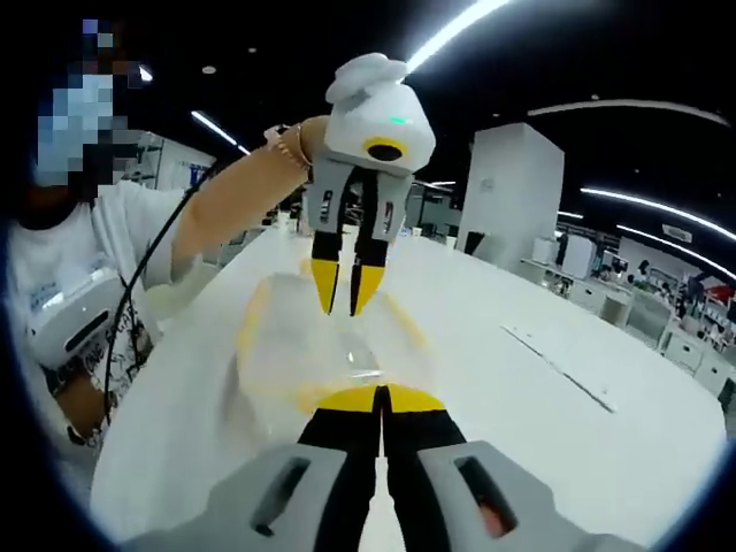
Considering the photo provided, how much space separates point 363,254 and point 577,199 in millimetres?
5577

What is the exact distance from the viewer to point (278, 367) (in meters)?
0.23

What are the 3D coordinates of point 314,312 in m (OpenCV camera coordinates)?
(-0.105, 0.051, 0.373)

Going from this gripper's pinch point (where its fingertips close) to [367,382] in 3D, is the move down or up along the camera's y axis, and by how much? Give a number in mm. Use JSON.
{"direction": "down", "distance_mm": 53}

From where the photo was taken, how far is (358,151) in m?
0.15

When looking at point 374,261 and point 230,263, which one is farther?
point 230,263

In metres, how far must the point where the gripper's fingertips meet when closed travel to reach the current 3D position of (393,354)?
0.18

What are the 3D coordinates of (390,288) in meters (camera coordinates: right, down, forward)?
(0.023, 0.018, 0.562)

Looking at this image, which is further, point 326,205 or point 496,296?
point 496,296

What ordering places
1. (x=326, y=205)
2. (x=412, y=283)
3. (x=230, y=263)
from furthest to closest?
1. (x=412, y=283)
2. (x=230, y=263)
3. (x=326, y=205)

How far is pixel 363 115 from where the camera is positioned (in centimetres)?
12.1

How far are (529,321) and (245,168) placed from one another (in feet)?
2.08

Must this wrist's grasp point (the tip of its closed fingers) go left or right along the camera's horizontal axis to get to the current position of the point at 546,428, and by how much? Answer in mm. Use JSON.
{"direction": "right", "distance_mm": 175}

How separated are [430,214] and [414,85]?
311.1cm

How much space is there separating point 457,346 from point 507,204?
3.16m

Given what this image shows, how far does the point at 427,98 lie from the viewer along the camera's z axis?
108.50 inches

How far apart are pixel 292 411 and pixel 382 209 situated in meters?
0.19

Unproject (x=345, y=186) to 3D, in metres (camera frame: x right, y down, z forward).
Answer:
(-0.028, -0.076, 0.185)

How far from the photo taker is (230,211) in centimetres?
24.6

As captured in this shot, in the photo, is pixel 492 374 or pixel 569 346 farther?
pixel 569 346

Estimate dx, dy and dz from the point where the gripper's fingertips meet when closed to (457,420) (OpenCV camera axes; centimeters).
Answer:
(6.4, 8.3, 7.5)

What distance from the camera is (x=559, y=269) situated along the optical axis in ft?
6.89

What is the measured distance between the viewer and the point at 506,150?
2.75 metres

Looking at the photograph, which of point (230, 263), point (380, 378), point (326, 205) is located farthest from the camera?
point (230, 263)

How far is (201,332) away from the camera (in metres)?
0.24

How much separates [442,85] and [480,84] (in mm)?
521

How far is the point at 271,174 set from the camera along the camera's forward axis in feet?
0.76
